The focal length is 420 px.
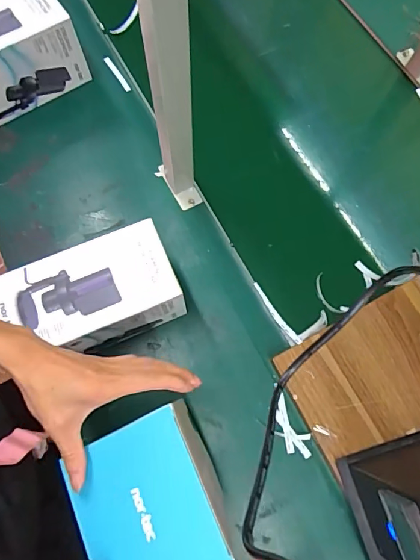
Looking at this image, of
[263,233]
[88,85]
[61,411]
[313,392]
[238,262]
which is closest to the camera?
[61,411]

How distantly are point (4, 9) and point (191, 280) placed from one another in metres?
0.535

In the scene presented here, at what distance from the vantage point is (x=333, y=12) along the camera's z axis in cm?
92.3

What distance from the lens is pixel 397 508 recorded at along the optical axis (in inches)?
17.51

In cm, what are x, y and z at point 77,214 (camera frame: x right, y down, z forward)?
(-23.0, -11.8, 71.6)

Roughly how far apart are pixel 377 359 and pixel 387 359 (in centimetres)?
1.4

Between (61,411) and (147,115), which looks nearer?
(61,411)

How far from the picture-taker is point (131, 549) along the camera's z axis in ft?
1.308

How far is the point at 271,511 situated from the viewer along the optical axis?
24.44 inches

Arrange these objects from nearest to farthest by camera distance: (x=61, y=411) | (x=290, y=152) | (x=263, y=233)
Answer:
(x=61, y=411), (x=290, y=152), (x=263, y=233)

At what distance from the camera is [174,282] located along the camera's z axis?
0.537 m

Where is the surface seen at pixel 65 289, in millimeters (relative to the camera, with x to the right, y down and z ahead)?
(-182, 8, 531)

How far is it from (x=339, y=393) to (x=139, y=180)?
18.80 inches

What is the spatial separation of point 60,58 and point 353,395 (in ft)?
2.389

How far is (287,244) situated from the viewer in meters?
0.941

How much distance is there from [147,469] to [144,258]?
0.802 ft

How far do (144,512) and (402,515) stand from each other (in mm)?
251

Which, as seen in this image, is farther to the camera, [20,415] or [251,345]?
[251,345]

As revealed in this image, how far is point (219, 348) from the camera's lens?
0.681 meters

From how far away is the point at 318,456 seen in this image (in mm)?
623

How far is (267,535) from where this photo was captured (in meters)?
0.612

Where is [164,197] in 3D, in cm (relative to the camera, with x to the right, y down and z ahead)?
(-8.0, -15.0, 72.5)

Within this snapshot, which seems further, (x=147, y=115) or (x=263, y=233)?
(x=263, y=233)
